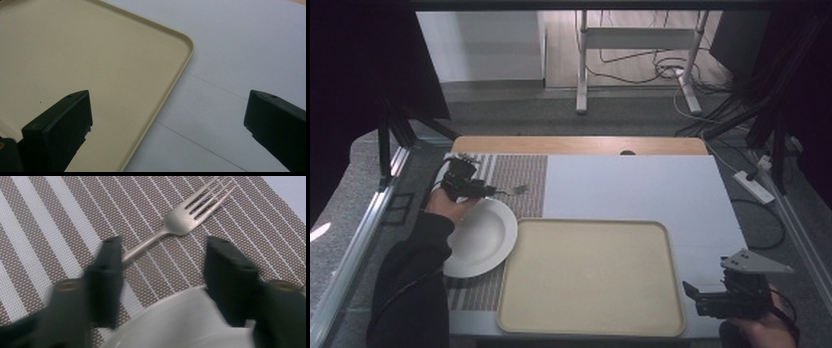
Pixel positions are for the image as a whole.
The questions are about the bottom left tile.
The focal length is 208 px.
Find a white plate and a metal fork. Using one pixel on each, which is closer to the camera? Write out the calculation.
White plate: at (173, 344), depth: about 11.1 cm
Metal fork: at (185, 216), depth: about 16.3 cm
Compare the depths: 11.1 < 16.3
Answer: white plate
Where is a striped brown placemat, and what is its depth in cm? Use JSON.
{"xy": [34, 220], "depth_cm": 15.1}
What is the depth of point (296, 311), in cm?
6.6
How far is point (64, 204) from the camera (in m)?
0.157
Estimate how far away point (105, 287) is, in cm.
8.2
